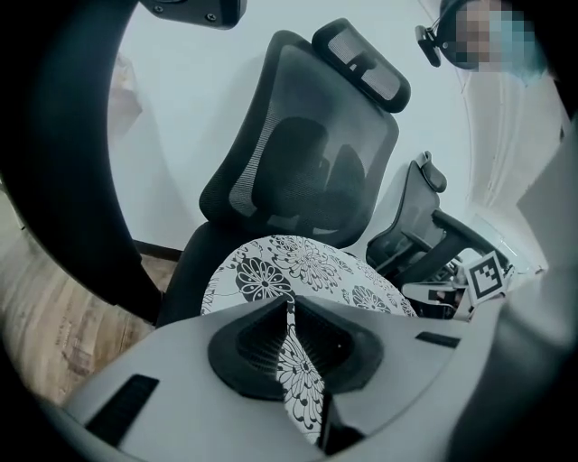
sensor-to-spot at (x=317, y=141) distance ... 28.2 centimetres
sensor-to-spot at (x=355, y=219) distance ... 41.0 centimetres
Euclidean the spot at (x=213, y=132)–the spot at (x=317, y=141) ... 29.4 centimetres
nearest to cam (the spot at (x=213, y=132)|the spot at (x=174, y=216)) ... The spot at (x=213, y=132)
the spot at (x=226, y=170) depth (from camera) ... 22.8 centimetres
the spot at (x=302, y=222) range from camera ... 35.5 centimetres
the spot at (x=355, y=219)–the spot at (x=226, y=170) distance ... 38.1 centimetres
